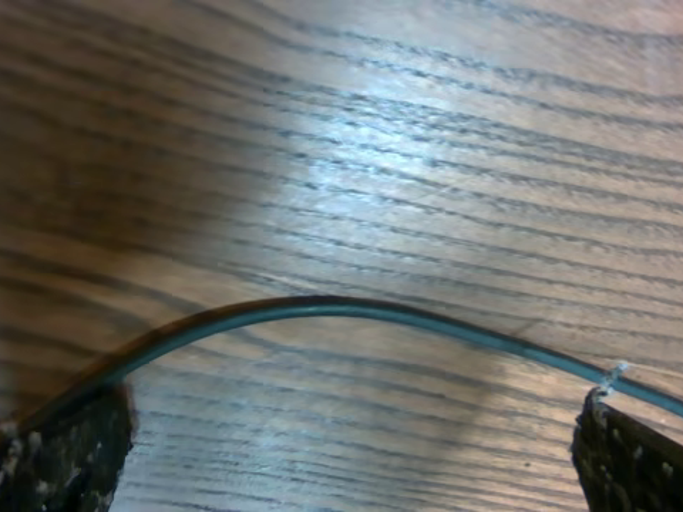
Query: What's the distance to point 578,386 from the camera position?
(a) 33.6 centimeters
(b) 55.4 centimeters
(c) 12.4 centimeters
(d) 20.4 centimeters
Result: c
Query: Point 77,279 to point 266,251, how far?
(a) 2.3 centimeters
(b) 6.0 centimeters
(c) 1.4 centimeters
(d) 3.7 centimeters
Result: d
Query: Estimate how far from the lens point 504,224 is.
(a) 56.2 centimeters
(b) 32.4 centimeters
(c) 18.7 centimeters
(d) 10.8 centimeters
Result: d
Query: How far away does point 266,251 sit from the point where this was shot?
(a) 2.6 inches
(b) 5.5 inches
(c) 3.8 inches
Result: c
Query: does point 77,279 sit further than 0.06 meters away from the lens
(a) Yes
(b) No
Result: a
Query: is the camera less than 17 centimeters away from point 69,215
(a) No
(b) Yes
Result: b
